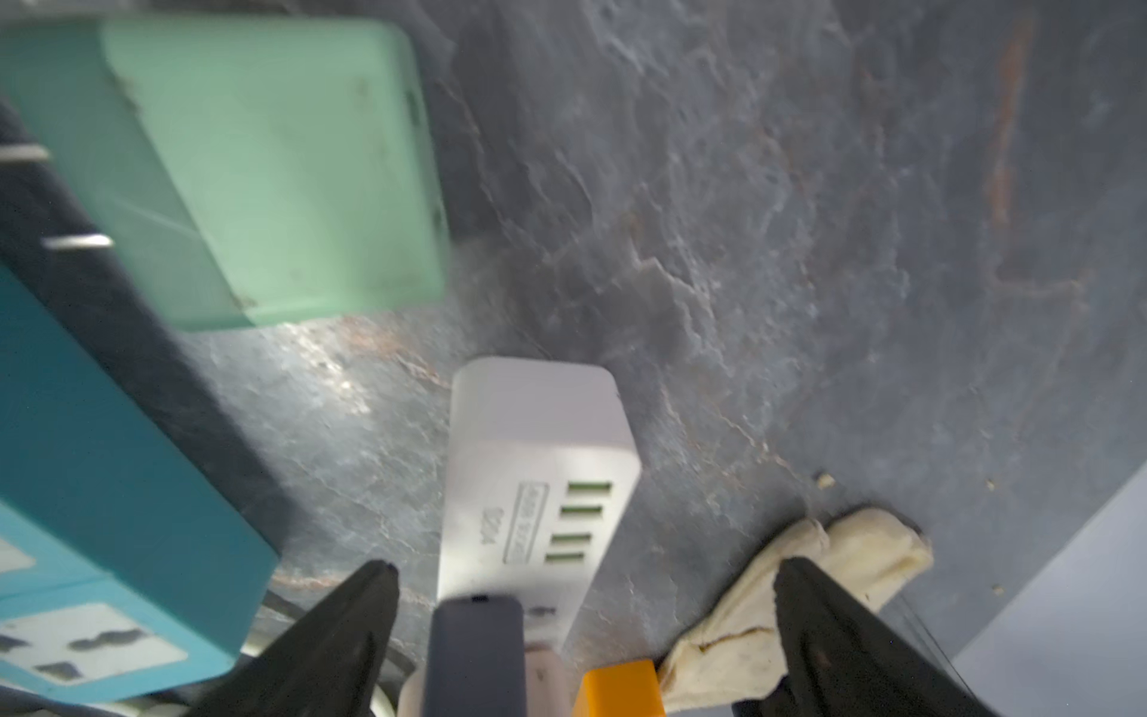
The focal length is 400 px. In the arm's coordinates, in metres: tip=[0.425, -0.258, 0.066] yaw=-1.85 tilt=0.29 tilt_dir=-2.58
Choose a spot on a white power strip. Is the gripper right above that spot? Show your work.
White power strip: pixel (543, 466)
Going straight down, the gripper lands at: (565, 525)
Error right in the image: about -0.004 m
Error up in the image: about 0.022 m
Image right, in the arm's axes = (cos(yaw), sin(yaw)) = (cos(-1.85), sin(-1.85)) = (-0.276, -0.961)
Image up, in the arm's axes = (-sin(yaw), cos(yaw)) = (0.961, -0.276)
Move = error right * image right + error up * image up = -0.004 * (-0.276, -0.961) + 0.022 * (0.961, -0.276) = (0.022, -0.002) m
New position = tip + move = (0.425, -0.258) + (0.022, -0.002) = (0.447, -0.260) m
Distance to move = sqrt(0.022^2 + (-0.002)^2) = 0.022 m
Lined up (within 0.02 m)? 0.022 >= 0.02, so no
